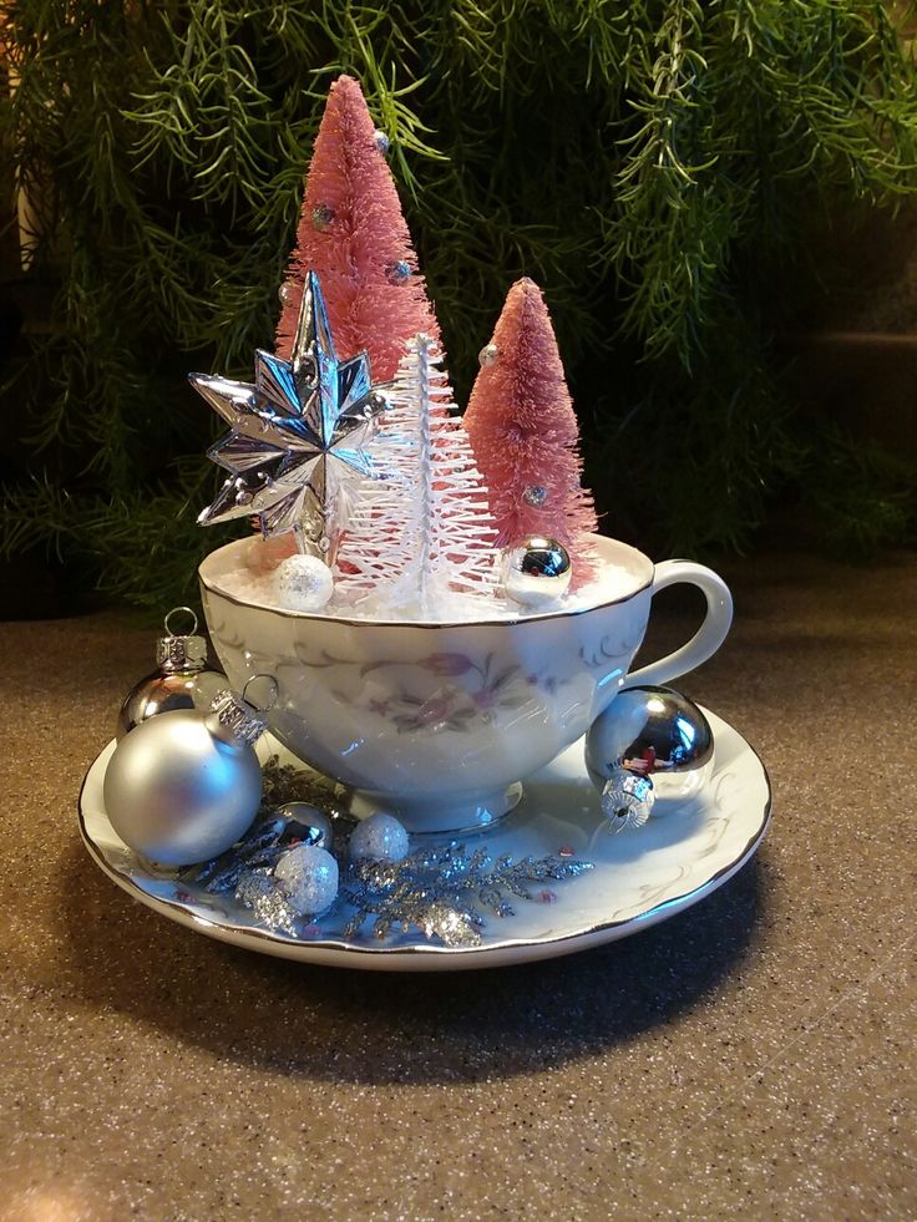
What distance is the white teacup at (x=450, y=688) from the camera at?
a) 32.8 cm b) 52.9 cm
a

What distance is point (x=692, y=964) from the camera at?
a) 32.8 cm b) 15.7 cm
a

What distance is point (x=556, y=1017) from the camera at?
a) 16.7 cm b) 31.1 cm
b

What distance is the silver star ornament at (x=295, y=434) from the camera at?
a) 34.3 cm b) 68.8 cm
a

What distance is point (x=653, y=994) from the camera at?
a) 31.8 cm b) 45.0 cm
a

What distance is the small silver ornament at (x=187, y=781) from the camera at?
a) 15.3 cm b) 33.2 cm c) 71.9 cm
b

